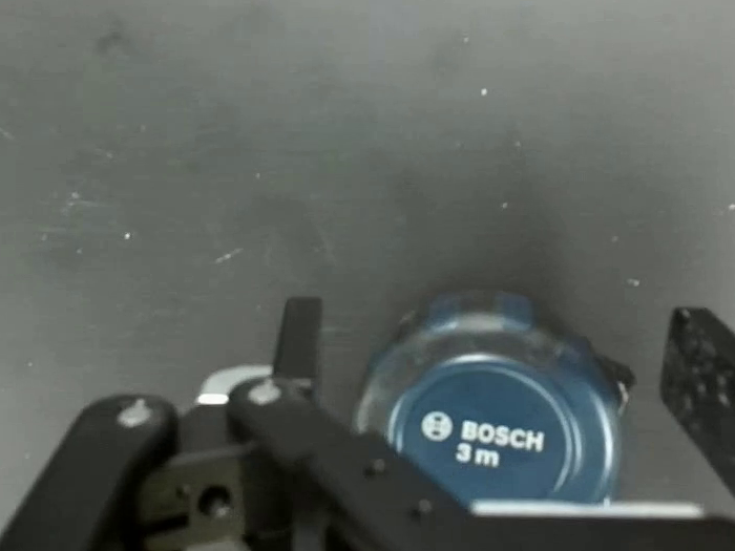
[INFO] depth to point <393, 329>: 21 centimeters
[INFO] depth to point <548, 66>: 19 centimeters
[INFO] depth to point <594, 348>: 20 centimeters
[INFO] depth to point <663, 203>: 19 centimeters
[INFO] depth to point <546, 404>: 17 centimeters
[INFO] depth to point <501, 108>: 20 centimeters
